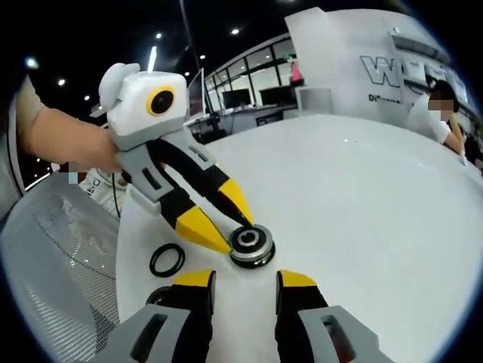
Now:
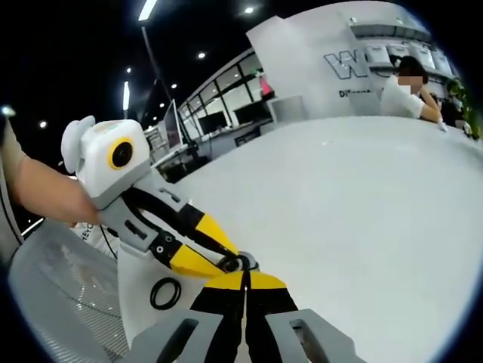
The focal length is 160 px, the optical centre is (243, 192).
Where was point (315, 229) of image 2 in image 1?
[332, 220]
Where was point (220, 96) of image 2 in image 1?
[248, 74]
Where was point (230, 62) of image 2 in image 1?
[263, 43]
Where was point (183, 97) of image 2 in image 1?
[210, 68]
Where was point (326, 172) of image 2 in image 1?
[348, 168]
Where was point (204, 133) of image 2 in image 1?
[226, 107]
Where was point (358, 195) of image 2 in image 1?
[376, 198]
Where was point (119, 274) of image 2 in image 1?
[120, 233]
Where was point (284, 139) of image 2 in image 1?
[309, 127]
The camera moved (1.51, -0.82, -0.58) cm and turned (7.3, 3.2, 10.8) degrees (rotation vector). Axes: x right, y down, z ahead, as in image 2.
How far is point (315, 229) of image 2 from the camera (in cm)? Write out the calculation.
In image 1: (332, 220)
Lens distortion: too large to triangulate
Estimated depth ≈ 16.4 cm
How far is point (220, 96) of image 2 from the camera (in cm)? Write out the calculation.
In image 1: (248, 74)
Lens distortion: too large to triangulate
Estimated depth ≈ 339.0 cm
